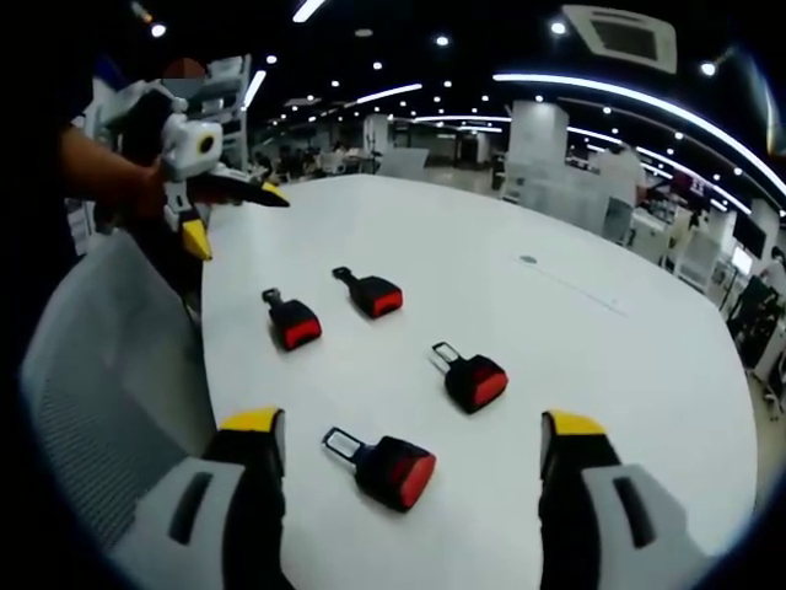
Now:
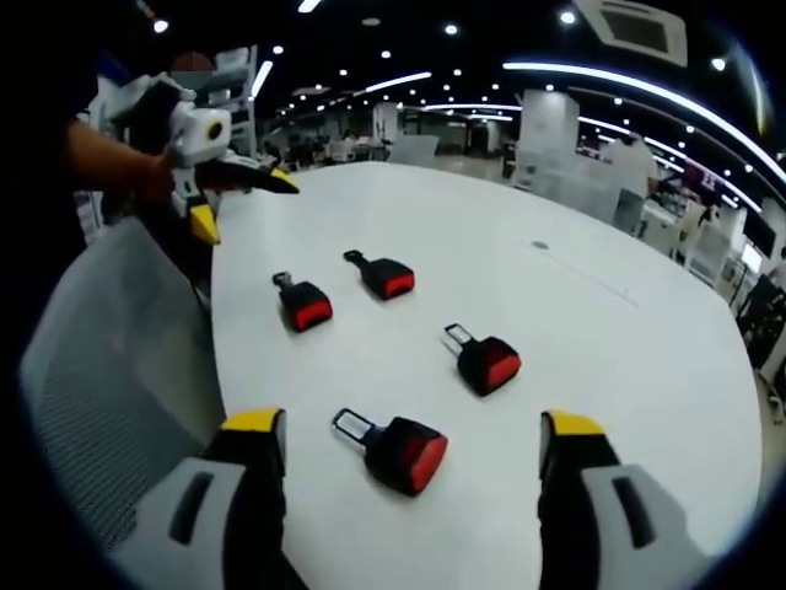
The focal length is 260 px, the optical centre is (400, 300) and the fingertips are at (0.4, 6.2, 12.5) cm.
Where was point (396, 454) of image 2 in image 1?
[385, 472]
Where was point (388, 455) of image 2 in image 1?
[378, 473]
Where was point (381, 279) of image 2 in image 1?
[369, 297]
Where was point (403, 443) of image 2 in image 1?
[392, 461]
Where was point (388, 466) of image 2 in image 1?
[378, 483]
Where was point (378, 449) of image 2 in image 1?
[368, 467]
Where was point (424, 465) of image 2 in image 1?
[413, 482]
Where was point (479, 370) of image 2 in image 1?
[466, 388]
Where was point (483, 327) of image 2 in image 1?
[470, 346]
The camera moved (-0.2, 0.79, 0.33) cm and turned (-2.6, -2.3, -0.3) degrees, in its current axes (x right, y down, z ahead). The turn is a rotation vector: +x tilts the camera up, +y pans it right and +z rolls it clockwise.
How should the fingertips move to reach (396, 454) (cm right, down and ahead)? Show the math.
Match in image 1: (385, 472)
Lens distortion: too large to triangulate
Depth by eye ≈ 15.2 cm
Right of the camera ≈ -0.3 cm
Down from the camera ≈ 10.3 cm
From the fingertips = (right, down, depth) - fingertips = (-0.3, 10.3, 15.2) - (0.4, 6.2, 12.5) = (-0.7, 4.1, 2.7) cm
Is that point where the fingertips would close? no
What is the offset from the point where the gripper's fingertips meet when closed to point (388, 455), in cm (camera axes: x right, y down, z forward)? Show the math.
Match in image 1: (378, 473)
Lens distortion: too large to triangulate
Depth by eye ≈ 15.3 cm
Right of the camera ≈ -0.8 cm
Down from the camera ≈ 10.4 cm
From the fingertips = (right, down, depth) - fingertips = (-0.8, 10.4, 15.3) - (0.4, 6.2, 12.5) = (-1.2, 4.2, 2.8) cm
Is that point where the fingertips would close? no
